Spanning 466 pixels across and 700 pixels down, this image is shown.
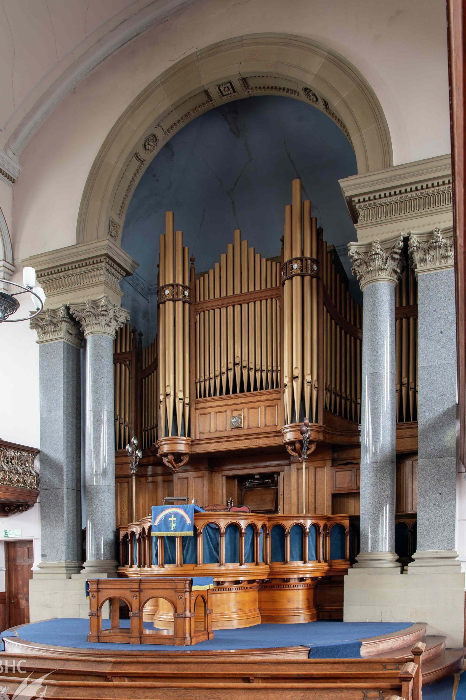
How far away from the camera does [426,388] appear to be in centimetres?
787

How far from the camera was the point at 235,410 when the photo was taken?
9.72 meters

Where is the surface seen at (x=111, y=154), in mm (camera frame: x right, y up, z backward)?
(-1846, 2969, -10557)

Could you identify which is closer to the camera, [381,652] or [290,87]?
[381,652]

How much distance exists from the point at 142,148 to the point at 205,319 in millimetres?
2863

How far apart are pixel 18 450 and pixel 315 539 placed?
14.5ft

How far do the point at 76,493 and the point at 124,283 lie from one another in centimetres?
384

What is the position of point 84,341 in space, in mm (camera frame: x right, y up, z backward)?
(-2281, 134, -10559)

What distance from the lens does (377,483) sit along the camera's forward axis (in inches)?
307

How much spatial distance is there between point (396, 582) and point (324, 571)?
879 millimetres

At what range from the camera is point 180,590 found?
590cm

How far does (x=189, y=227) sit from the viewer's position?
12.7 m

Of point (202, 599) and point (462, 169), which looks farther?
point (202, 599)

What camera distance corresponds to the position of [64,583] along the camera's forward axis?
9301mm

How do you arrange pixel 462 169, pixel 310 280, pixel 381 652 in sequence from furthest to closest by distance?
1. pixel 310 280
2. pixel 381 652
3. pixel 462 169

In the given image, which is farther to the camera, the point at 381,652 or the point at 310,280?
the point at 310,280

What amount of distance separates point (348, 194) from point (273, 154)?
373 cm

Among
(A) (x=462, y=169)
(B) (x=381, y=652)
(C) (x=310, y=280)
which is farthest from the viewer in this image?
(C) (x=310, y=280)

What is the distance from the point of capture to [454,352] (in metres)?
7.82

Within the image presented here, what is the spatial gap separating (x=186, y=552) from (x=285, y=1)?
7.63 m

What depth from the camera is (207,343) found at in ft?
33.3

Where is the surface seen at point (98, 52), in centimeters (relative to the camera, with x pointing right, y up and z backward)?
(-208, 462, -1081)

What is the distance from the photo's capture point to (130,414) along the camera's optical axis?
11.0 metres
